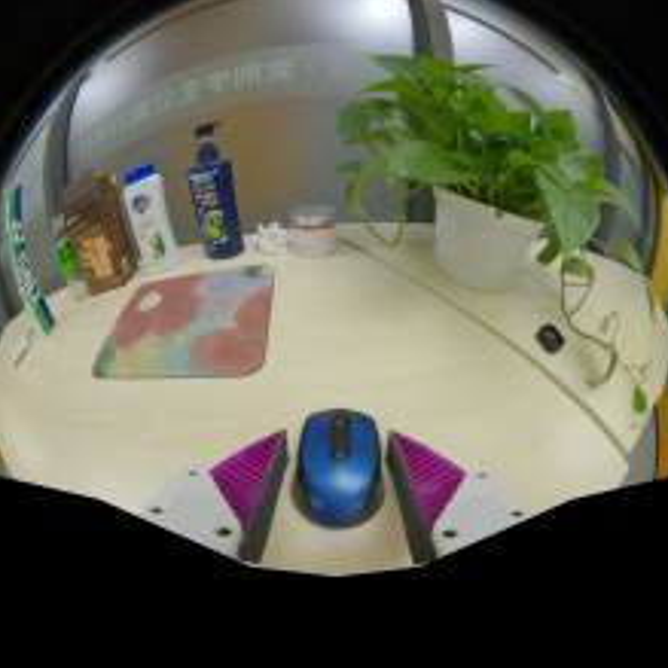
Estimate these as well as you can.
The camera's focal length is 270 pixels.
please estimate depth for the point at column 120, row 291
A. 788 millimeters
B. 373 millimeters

B.

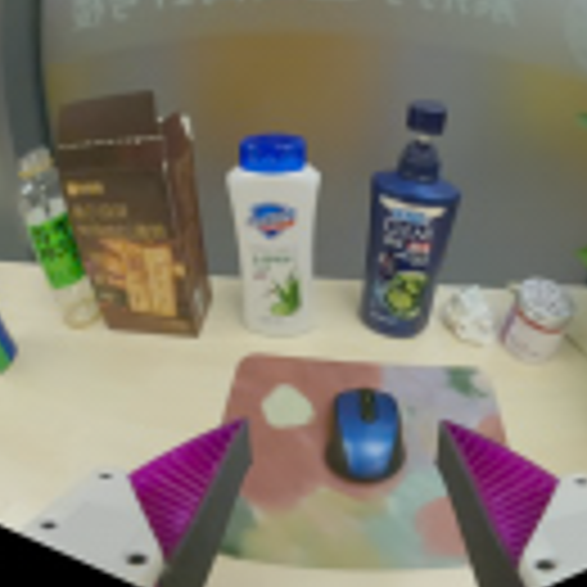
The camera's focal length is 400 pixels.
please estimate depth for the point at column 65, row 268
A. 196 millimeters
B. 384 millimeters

B.

